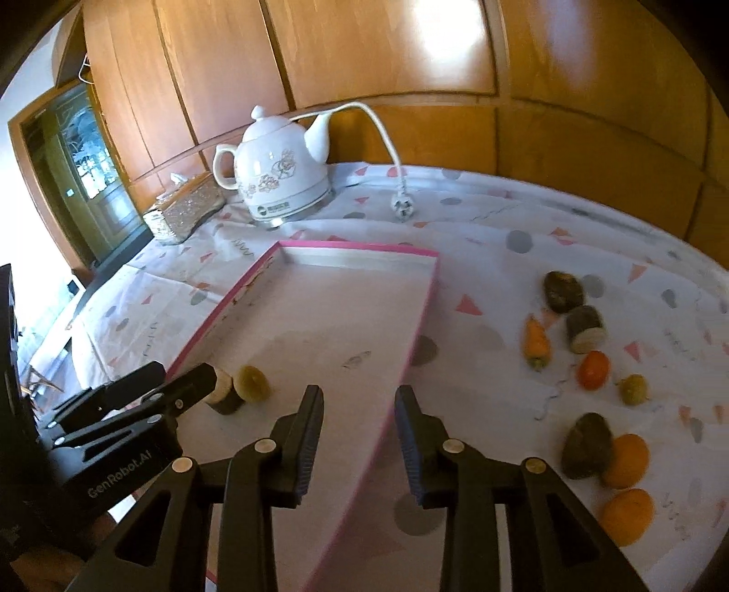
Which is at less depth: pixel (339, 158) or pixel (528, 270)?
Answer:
Pixel (528, 270)
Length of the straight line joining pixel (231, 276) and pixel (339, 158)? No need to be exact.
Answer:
31 centimetres
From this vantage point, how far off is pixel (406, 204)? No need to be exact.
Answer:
34 centimetres
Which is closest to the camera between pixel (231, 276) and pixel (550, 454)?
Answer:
Pixel (550, 454)
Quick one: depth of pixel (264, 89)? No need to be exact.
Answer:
40 centimetres
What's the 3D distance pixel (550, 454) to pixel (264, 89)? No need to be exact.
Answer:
69 centimetres
